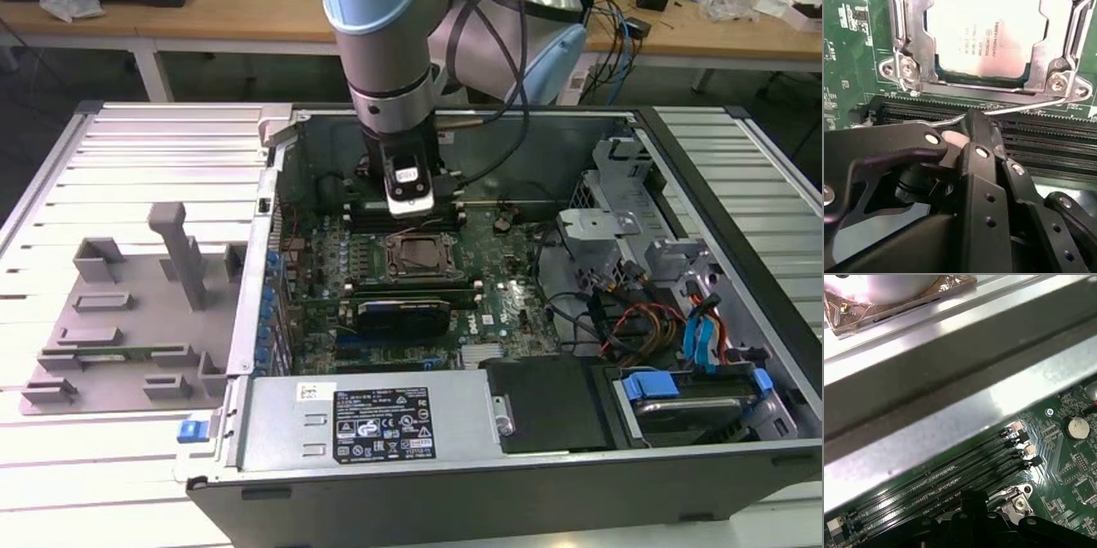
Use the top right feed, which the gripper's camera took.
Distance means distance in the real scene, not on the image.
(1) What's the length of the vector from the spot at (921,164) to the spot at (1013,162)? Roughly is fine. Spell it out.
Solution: four centimetres
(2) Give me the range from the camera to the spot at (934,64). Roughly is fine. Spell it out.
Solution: sixteen centimetres
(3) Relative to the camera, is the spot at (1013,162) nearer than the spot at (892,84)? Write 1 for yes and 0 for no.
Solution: 1
